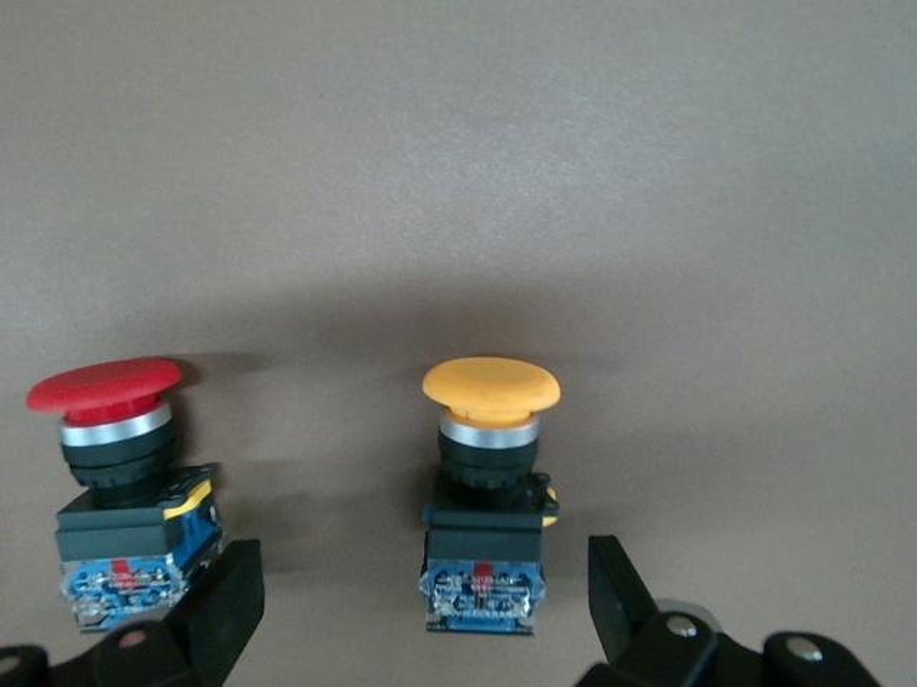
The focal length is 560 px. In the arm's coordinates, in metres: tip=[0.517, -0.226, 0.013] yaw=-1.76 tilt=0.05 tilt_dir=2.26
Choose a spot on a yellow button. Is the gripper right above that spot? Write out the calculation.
Yellow button: at (489, 392)
Going straight down, the gripper lands at: (425, 547)
Error right in the image ≈ 0.020 m
Error up in the image ≈ 0.047 m
Image right, in the arm's axes = (cos(yaw), sin(yaw)) = (cos(-1.76), sin(-1.76)) = (-0.188, -0.982)
Image up, in the arm's axes = (-sin(yaw), cos(yaw)) = (0.982, -0.188)
Move = error right * image right + error up * image up = 0.020 * (-0.188, -0.982) + 0.047 * (0.982, -0.188) = (0.042, -0.028) m
Target = tip + move = (0.517, -0.226) + (0.042, -0.028) = (0.559, -0.254) m
Length of the move = sqrt(0.042^2 + (-0.028)^2) = 0.050 m
Lined up (within 0.02 m)? 0.050 >= 0.02, so no
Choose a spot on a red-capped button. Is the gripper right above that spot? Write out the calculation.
Red-capped button: at (119, 390)
Going straight down, the gripper lands at: (425, 547)
Error right in the image ≈ -0.087 m
Error up in the image ≈ 0.047 m
Image right, in the arm's axes = (cos(yaw), sin(yaw)) = (cos(-1.76), sin(-1.76)) = (-0.188, -0.982)
Image up, in the arm's axes = (-sin(yaw), cos(yaw)) = (0.982, -0.188)
Move = error right * image right + error up * image up = -0.087 * (-0.188, -0.982) + 0.047 * (0.982, -0.188) = (0.063, 0.077) m
Target = tip + move = (0.517, -0.226) + (0.063, 0.077) = (0.580, -0.149) m
Length of the move = sqrt(0.063^2 + 0.077^2) = 0.099 m
Lined up (within 0.02 m)? 0.099 >= 0.02, so no
